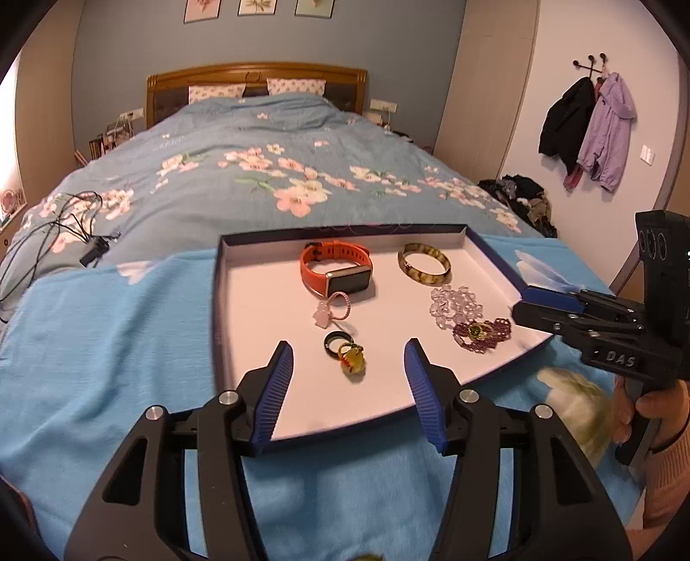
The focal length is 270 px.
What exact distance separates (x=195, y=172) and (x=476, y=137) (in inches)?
85.90

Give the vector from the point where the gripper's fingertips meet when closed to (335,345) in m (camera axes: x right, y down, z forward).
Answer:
(-0.009, 0.015, 0.063)

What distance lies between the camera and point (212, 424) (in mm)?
60

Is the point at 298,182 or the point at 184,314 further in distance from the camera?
the point at 298,182

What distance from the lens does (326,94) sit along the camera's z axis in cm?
172.2

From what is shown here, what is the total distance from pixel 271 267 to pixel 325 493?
0.197m

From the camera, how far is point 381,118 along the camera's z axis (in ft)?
6.817

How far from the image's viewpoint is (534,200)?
1320 mm

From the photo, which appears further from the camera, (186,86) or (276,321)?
(186,86)

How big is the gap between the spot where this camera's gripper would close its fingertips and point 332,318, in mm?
80

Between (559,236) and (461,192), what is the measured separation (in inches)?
42.68

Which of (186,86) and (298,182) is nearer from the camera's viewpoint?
(298,182)

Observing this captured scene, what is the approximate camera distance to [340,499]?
0.365 feet

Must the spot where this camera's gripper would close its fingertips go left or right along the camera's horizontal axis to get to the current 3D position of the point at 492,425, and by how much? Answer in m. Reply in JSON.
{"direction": "right", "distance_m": 0.042}

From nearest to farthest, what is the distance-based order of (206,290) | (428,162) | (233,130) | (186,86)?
(206,290), (233,130), (428,162), (186,86)

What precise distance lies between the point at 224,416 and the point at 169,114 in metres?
2.310

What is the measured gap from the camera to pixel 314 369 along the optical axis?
17.6 centimetres

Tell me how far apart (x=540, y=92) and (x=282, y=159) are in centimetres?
183.0

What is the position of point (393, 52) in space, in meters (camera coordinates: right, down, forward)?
(0.392, -1.937, 1.648)

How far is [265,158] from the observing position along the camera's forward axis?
0.663 m

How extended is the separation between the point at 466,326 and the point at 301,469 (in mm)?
183

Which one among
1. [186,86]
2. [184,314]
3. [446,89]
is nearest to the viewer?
[184,314]

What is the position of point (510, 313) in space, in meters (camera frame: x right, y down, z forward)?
(0.179, 0.038, 0.252)

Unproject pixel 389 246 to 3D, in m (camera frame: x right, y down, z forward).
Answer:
(0.047, -0.035, 0.295)

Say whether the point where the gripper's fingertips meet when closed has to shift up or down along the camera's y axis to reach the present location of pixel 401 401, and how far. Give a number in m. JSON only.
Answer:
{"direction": "down", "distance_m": 0.050}

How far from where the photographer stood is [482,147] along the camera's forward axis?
70.62 inches

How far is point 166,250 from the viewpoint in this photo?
0.335 metres
